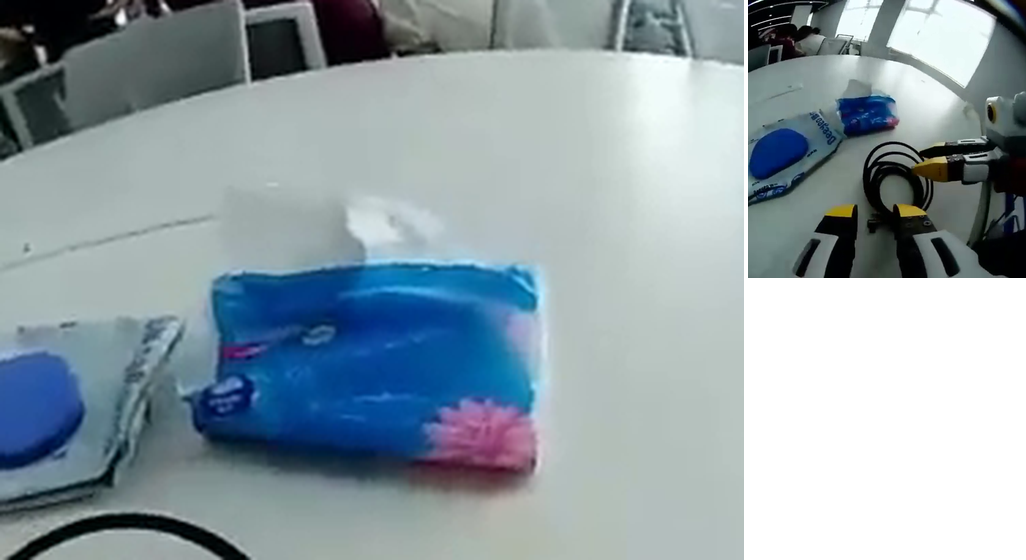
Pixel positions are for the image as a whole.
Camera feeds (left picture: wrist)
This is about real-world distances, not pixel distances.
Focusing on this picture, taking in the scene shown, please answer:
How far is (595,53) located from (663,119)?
0.464 m

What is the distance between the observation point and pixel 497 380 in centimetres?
20.2

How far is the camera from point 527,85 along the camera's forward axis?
723 millimetres

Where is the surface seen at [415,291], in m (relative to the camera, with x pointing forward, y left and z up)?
(0.213, -0.016, -0.004)

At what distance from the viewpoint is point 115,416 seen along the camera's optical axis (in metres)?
0.233

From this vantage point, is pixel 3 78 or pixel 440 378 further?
pixel 3 78

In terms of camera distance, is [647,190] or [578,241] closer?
[578,241]

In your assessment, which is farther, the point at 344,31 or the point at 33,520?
the point at 344,31

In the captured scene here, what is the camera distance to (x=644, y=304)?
0.284 m

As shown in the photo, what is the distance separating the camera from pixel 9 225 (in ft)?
1.941

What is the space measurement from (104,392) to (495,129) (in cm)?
44.4

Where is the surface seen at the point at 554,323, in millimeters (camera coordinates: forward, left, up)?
(275, -90, -17)

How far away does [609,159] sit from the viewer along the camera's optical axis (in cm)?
46.6

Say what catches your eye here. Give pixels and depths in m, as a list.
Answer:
- tissue pack (377,359): 0.210 m

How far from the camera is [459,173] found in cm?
45.7

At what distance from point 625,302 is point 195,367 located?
0.227 m

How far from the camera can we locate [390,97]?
2.409ft

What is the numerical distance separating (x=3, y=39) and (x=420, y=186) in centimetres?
239.7
